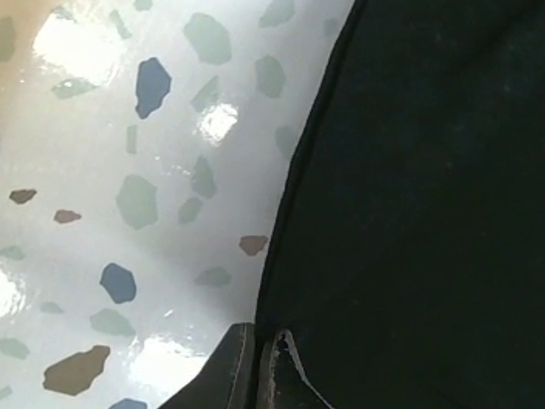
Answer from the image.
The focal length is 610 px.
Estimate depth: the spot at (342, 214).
Approximately 10 in.
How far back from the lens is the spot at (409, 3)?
10 in.
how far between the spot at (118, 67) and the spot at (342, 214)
Best guess: 4 in.
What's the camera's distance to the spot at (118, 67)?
Looks like 9 in.
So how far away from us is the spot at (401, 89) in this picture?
Roughly 10 in from the viewpoint.
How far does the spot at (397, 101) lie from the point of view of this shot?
Roughly 10 in from the viewpoint.
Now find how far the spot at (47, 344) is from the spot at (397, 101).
Straight line: 6 in.
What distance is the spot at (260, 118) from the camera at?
The spot at (260, 118) sits about 9 in away.
